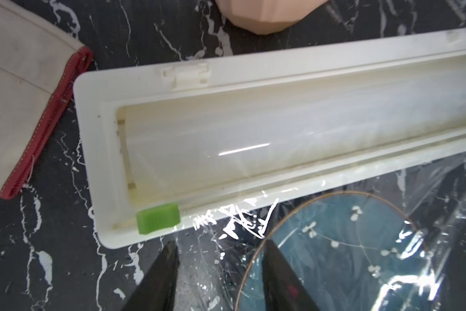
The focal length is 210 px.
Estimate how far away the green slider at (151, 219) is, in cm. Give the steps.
True span ≈ 2.1 cm
Edges: (137, 224), (179, 212)
Apparent span = √((179 − 137)² + (224 − 212)²) = 44 px
Depth = focal length × true span / apparent span = 210 × 2.1 / 44 = 10.0 cm
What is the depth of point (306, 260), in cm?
21.2
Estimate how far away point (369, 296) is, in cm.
22.6
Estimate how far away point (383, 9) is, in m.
0.239
